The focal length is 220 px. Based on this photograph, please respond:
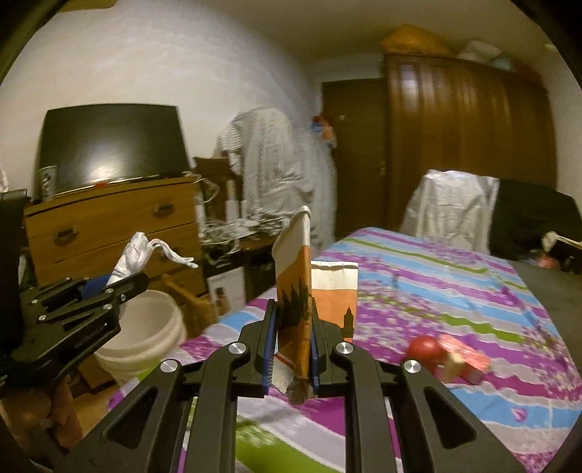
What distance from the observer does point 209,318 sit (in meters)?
0.47

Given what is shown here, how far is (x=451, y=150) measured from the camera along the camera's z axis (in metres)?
1.50

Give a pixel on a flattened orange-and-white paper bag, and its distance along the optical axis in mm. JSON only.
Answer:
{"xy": [293, 291], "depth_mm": 106}

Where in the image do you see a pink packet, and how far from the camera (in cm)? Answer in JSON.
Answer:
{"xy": [467, 357], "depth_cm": 29.1}

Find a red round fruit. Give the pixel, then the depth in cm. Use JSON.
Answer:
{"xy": [424, 348], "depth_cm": 31.0}

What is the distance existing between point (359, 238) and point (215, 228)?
2.747ft

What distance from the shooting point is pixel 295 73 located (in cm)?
202.3

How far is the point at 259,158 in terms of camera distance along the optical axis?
57.15 inches

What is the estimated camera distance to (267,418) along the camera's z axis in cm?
23.5

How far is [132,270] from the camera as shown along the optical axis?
158 mm

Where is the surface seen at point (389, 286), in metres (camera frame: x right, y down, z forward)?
(0.295, 0.111, 0.624)

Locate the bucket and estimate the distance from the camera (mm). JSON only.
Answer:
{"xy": [146, 328], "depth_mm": 506}

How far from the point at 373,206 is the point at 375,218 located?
0.470ft

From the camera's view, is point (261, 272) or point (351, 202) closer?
point (261, 272)

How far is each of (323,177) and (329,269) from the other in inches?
80.37

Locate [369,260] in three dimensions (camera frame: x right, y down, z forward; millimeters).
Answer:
(298, 43, 821)

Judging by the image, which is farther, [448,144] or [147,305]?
[448,144]

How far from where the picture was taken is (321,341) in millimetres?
84

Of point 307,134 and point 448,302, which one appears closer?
point 448,302

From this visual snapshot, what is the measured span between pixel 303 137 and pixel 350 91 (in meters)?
1.27

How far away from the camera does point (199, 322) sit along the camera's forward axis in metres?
0.48
